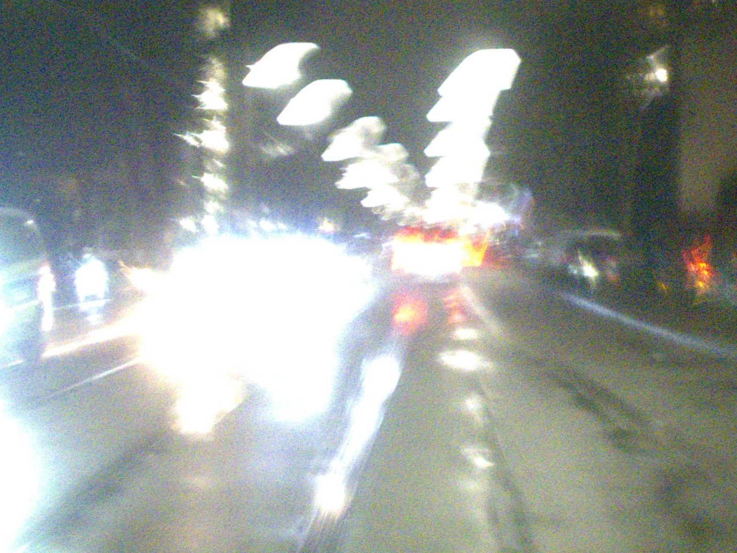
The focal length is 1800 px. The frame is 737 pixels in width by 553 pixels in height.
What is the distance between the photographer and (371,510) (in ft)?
31.6

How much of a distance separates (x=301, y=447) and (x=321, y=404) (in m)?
3.54

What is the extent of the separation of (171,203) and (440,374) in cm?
4636

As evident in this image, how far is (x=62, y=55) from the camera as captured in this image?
51.3 meters

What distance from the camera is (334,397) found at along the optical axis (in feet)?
52.5

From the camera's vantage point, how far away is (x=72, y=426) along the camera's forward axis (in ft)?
45.5

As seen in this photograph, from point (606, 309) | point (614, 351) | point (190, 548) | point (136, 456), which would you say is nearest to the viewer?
point (190, 548)

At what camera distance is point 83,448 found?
41.4 feet

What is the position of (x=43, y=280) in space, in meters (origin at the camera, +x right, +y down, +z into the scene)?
(-3.86, 0.05, 21.55)

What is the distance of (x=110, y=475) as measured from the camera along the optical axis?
1134 centimetres

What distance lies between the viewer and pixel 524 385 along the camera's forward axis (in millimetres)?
17497

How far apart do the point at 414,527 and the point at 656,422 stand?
5.26m

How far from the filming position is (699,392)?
16.3 meters

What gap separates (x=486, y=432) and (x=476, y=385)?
13.7 ft

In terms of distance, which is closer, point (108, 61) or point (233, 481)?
point (233, 481)

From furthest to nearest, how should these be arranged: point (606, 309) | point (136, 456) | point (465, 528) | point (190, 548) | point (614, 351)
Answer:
point (606, 309), point (614, 351), point (136, 456), point (465, 528), point (190, 548)

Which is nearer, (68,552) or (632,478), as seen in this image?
(68,552)

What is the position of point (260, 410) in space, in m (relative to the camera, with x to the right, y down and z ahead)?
(-0.90, 1.11, 15.10)

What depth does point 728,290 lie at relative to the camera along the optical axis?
37914mm

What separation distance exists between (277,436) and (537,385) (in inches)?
197

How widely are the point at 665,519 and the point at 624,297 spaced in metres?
40.6

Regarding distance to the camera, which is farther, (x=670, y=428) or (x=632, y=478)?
(x=670, y=428)

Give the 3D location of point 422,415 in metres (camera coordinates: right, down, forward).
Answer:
(0.43, 1.09, 14.28)
